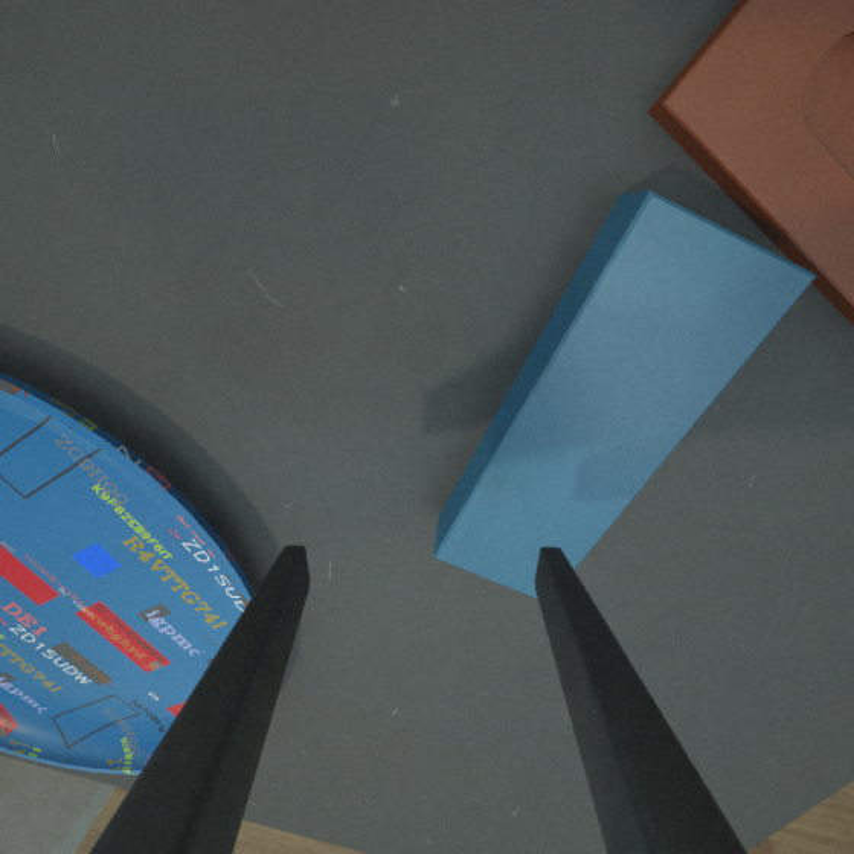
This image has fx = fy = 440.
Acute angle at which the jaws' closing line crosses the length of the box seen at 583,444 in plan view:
67 degrees
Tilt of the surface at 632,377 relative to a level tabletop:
0 degrees
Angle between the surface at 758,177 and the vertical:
90 degrees
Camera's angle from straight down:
27 degrees
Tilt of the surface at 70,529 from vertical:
90 degrees
